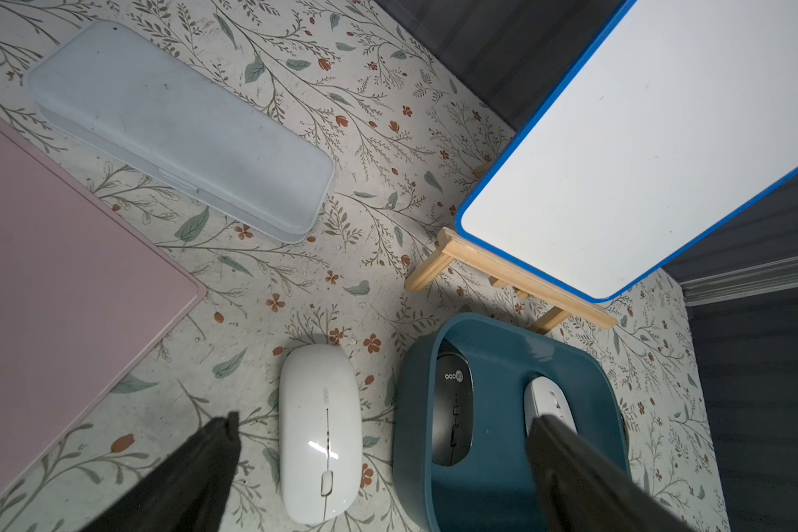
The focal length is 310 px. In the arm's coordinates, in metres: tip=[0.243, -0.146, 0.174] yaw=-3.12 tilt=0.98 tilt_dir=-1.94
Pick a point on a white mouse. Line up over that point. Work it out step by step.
White mouse: pixel (320, 404)
Where the gripper would land: (268, 413)
Offset right in the picture ≈ 0.028 m
Offset up in the picture ≈ 0.005 m
Picture right, in the arm's axes = (cos(yaw), sin(yaw)) = (cos(-3.12), sin(-3.12)) = (-1.000, -0.022)
Picture up, in the arm's axes = (-sin(yaw), cos(yaw)) = (0.022, -1.000)
Move = offset right * picture right + offset up * picture up = 0.028 * (-1.000, -0.022) + 0.005 * (0.022, -1.000) = (-0.028, -0.006) m
Target = tip + move = (0.243, -0.146) + (-0.028, -0.006) = (0.215, -0.152) m
Distance to move = sqrt((-0.028)^2 + (-0.006)^2) = 0.029 m
Lined up to begin with (within 0.02 m)? 0.029 >= 0.02, so no
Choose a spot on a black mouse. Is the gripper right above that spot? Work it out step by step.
Black mouse: pixel (454, 397)
Where the gripper would land: (268, 413)
Offset right in the picture ≈ 0.149 m
Offset up in the picture ≈ 0.010 m
Picture right, in the arm's axes = (cos(yaw), sin(yaw)) = (cos(-3.12), sin(-3.12)) = (-1.000, -0.022)
Picture up, in the arm's axes = (-sin(yaw), cos(yaw)) = (0.022, -1.000)
Move = offset right * picture right + offset up * picture up = 0.149 * (-1.000, -0.022) + 0.010 * (0.022, -1.000) = (-0.149, -0.013) m
Target = tip + move = (0.243, -0.146) + (-0.149, -0.013) = (0.094, -0.159) m
Distance to move = sqrt((-0.149)^2 + (-0.013)^2) = 0.150 m
Lined up (within 0.02 m)? 0.150 >= 0.02, so no
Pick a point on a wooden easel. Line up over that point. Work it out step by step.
Wooden easel: pixel (454, 248)
Where the gripper would land: (268, 413)
Offset right in the picture ≈ 0.115 m
Offset up in the picture ≈ 0.115 m
Picture right, in the arm's axes = (cos(yaw), sin(yaw)) = (cos(-3.12), sin(-3.12)) = (-1.000, -0.022)
Picture up, in the arm's axes = (-sin(yaw), cos(yaw)) = (0.022, -1.000)
Move = offset right * picture right + offset up * picture up = 0.115 * (-1.000, -0.022) + 0.115 * (0.022, -1.000) = (-0.112, -0.118) m
Target = tip + move = (0.243, -0.146) + (-0.112, -0.118) = (0.131, -0.264) m
Distance to move = sqrt((-0.112)^2 + (-0.118)^2) = 0.163 m
Lined up to begin with (within 0.02 m)? 0.163 >= 0.02, so no
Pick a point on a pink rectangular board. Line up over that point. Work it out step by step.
Pink rectangular board: pixel (63, 296)
Where the gripper would land: (268, 413)
Offset right in the picture ≈ -0.133 m
Offset up in the picture ≈ 0.065 m
Picture right, in the arm's axes = (cos(yaw), sin(yaw)) = (cos(-3.12), sin(-3.12)) = (-1.000, -0.022)
Picture up, in the arm's axes = (-sin(yaw), cos(yaw)) = (0.022, -1.000)
Move = offset right * picture right + offset up * picture up = -0.133 * (-1.000, -0.022) + 0.065 * (0.022, -1.000) = (0.134, -0.062) m
Target = tip + move = (0.243, -0.146) + (0.134, -0.062) = (0.377, -0.208) m
Distance to move = sqrt(0.134^2 + (-0.062)^2) = 0.148 m
Lined up to begin with (within 0.02 m)? 0.148 >= 0.02, so no
